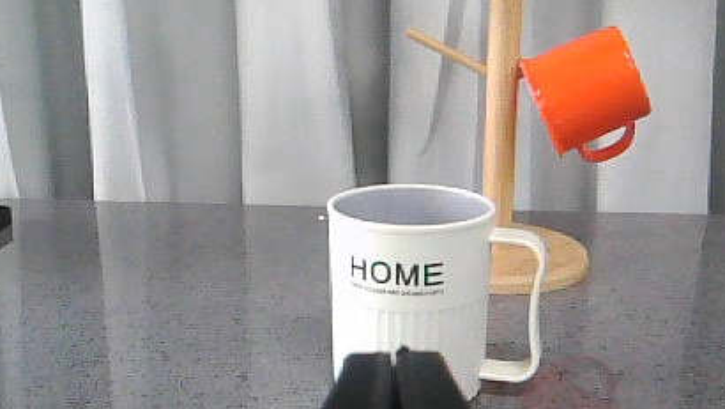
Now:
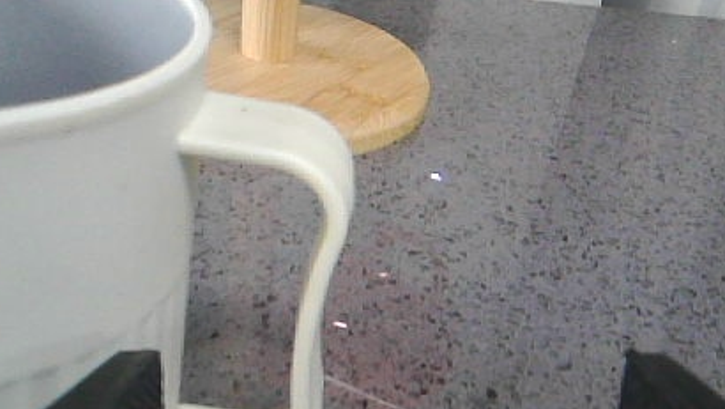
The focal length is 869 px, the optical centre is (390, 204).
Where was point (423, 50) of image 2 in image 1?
[585, 243]
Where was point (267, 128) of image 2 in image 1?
[516, 234]
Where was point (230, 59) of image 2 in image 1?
hidden
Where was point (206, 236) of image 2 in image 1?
hidden
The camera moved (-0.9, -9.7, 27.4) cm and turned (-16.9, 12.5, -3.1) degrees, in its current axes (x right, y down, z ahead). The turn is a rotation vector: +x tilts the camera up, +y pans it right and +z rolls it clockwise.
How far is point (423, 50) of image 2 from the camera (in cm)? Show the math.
Match in image 1: (585, 243)
Lens distortion: small
Corrected for the turn = (585, 243) rotated by (16.9, -12.5, 3.1) degrees = (398, -11)
Disparity in y = -11 - 50 = -61 px
Pixels from centre = -11 - 204 = -215 px
Depth = (focal length * move down - pixels from centre * move ahead) / disparity = (869 * (-9.7) - (-215) * 27.4) / (-61) = (-8429.3 - (-5891)) / (-61) = -2538.3 / (-61) = 41.6 cm
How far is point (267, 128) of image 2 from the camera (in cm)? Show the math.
Match in image 1: (516, 234)
Lens distortion: small
Corrected for the turn = (516, 234) rotated by (16.9, -12.5, 3.1) degrees = (330, -26)
Disparity in y = -26 - 128 = -154 px
Pixels from centre = -26 - 204 = -230 px
Depth = (focal length * move down - pixels from centre * move ahead) / disparity = (869 * (-9.7) - (-230) * 27.4) / (-154) = (-8429.3 - (-6302)) / (-154) = -2127.3 / (-154) = 13.8 cm
